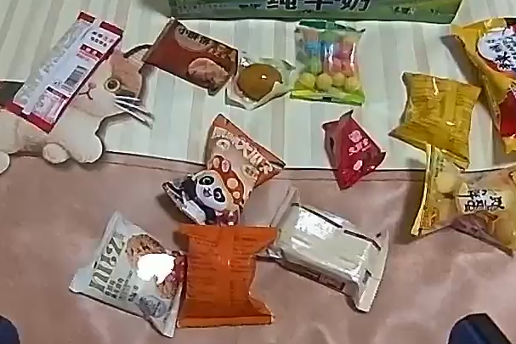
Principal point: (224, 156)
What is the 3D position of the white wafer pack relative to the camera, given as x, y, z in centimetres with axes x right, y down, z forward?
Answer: 9.5, 8.1, 45.8
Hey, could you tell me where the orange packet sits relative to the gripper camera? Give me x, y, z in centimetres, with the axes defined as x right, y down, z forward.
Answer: -0.2, 10.4, 44.4
